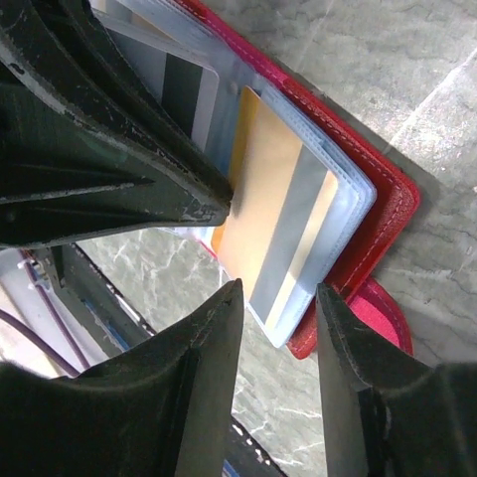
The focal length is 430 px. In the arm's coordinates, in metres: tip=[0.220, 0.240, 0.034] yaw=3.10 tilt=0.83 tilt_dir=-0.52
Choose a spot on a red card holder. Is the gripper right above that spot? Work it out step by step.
Red card holder: at (398, 196)
Spot straight below the gripper: (298, 278)
Gap right in the image ≈ 0.031 m
Gap up in the image ≈ 0.039 m
Image right, in the arm's axes = (cos(yaw), sin(yaw)) = (cos(3.10), sin(3.10)) = (-0.999, 0.042)
Image up, in the arm's axes = (-sin(yaw), cos(yaw)) = (-0.042, -0.999)
Move = gap right × image right + gap up × image up = 0.031 × (-0.999, 0.042) + 0.039 × (-0.042, -0.999) = (-0.033, -0.038) m
Target = tip + move = (0.220, 0.240) + (-0.033, -0.038) = (0.187, 0.202) m
Distance to move = √((-0.033)² + (-0.038)²) = 0.050 m
Lined up (within 0.02 m)? 0.050 ≥ 0.02, so no
